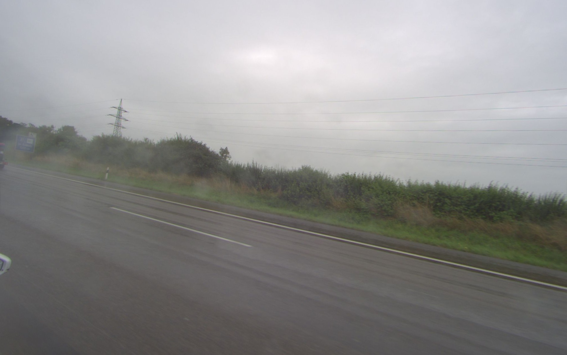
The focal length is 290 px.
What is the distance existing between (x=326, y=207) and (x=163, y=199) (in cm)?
923

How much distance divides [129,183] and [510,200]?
978 inches

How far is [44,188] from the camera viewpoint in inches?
1614

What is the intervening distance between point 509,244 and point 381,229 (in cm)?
530

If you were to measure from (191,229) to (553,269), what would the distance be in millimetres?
11388

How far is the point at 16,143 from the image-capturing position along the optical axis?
3873 cm

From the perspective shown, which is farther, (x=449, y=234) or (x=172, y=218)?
(x=449, y=234)

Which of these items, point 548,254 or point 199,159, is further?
point 199,159

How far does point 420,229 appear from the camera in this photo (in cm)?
1448

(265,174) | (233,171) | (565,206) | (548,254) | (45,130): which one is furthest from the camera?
(45,130)

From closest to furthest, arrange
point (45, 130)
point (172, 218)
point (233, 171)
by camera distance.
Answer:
point (172, 218) → point (233, 171) → point (45, 130)

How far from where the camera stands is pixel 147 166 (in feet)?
98.0

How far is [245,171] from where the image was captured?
23111 millimetres

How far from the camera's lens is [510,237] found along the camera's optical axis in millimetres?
13082

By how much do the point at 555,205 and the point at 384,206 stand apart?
7538mm

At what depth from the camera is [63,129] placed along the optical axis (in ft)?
143

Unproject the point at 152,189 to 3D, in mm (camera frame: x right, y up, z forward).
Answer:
(-9613, -298, 21196)

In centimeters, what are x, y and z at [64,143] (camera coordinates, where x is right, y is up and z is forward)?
(-3001, 548, 3974)

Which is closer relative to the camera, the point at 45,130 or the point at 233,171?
the point at 233,171

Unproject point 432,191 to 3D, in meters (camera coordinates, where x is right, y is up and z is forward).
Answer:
(8.15, -0.34, 16.08)

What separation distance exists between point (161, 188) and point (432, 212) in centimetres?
1826

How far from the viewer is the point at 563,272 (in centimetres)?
904

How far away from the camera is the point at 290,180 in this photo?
2056cm
